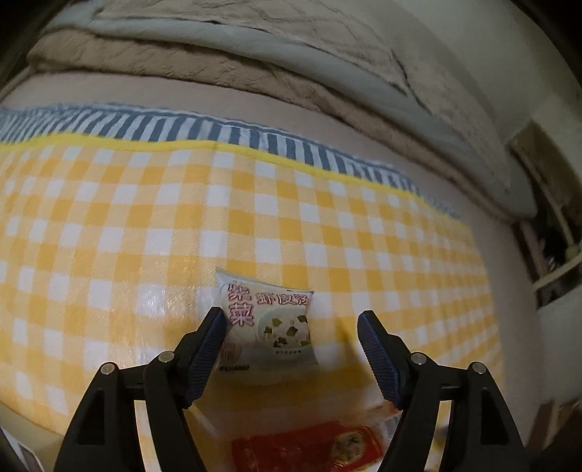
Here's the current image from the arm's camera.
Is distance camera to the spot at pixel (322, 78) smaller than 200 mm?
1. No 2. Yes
1. No
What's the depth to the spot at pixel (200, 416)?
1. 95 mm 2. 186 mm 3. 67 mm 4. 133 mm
1. 95 mm
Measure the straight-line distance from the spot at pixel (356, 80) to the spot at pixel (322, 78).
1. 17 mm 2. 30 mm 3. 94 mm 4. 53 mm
4. 53 mm
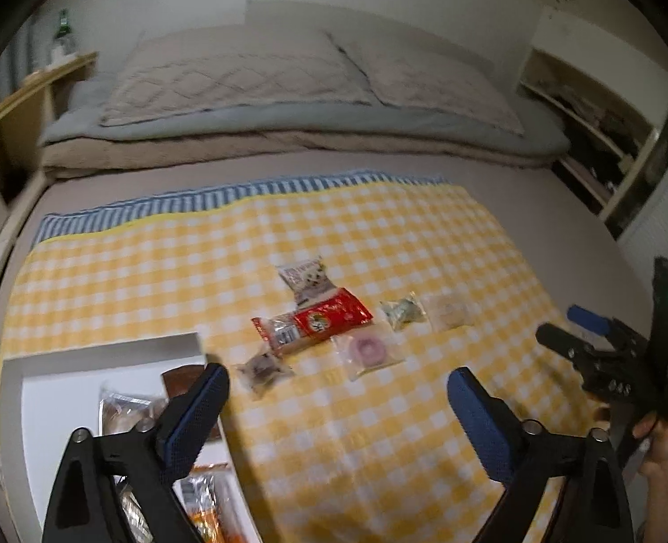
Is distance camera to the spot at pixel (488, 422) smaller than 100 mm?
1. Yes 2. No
1. Yes
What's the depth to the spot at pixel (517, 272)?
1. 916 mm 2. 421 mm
2. 421 mm
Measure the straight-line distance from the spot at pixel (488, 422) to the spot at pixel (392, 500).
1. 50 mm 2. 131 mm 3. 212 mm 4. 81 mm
3. 212 mm
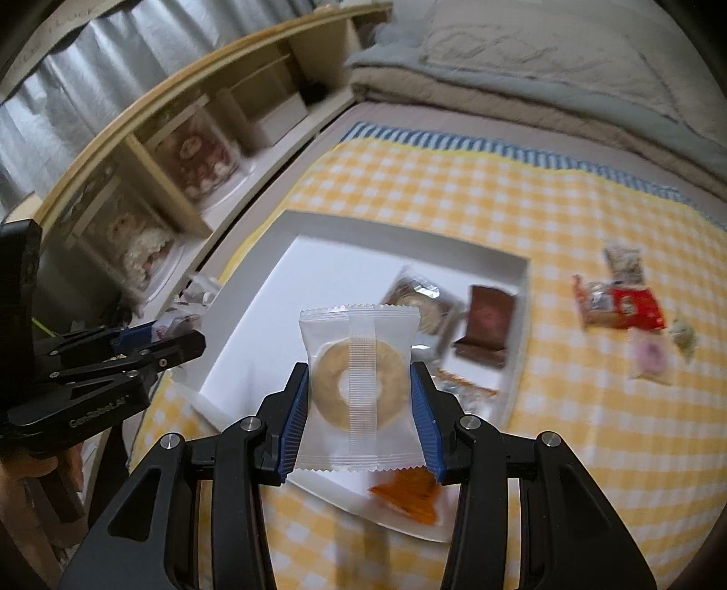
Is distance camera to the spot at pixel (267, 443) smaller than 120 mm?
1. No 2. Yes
2. Yes
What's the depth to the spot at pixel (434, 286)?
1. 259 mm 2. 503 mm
1. 259 mm
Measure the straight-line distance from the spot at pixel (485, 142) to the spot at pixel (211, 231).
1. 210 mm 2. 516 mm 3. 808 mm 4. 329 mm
2. 516 mm
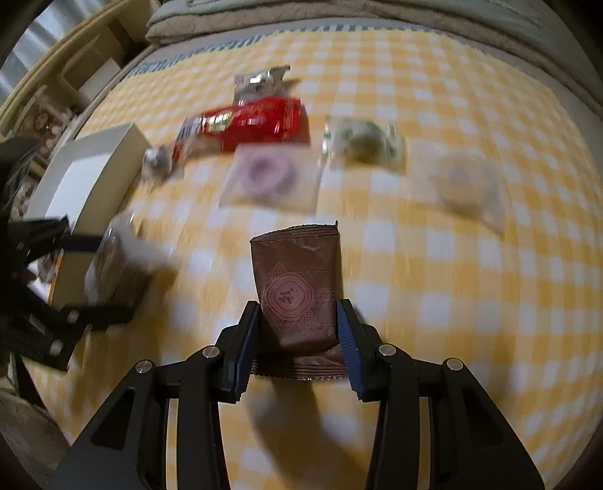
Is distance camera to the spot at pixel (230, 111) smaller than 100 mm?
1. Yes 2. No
2. No
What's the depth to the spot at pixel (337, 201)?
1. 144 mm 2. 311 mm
1. 144 mm
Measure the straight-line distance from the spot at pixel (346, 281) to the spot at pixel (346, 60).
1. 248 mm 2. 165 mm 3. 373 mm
1. 248 mm
